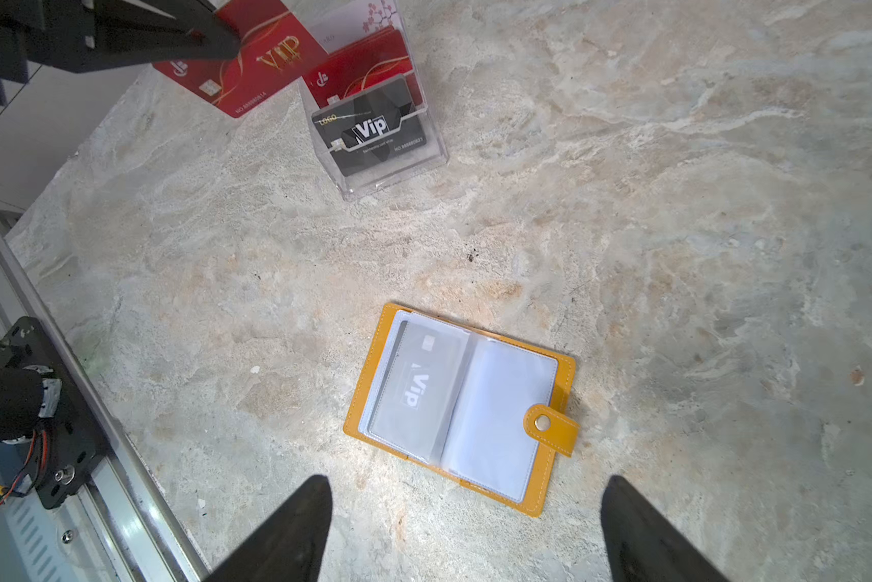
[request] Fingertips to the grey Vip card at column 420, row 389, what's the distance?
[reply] 7 inches
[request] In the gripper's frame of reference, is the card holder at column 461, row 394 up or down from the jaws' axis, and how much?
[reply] down by 3 inches
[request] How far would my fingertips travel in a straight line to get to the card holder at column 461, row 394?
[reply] 6 inches
